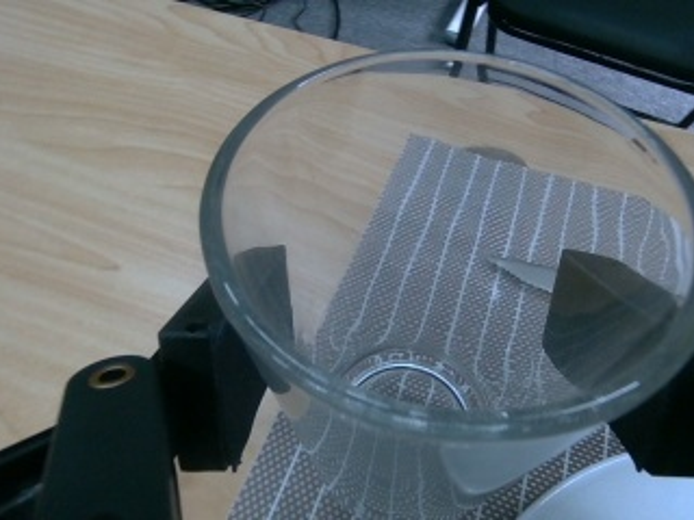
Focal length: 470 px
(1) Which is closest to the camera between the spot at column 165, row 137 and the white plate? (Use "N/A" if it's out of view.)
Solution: the white plate
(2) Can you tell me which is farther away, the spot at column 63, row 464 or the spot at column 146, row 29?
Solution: the spot at column 146, row 29
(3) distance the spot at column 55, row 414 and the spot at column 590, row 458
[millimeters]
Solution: 191 mm
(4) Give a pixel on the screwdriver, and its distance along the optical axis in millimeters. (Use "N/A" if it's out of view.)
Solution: N/A
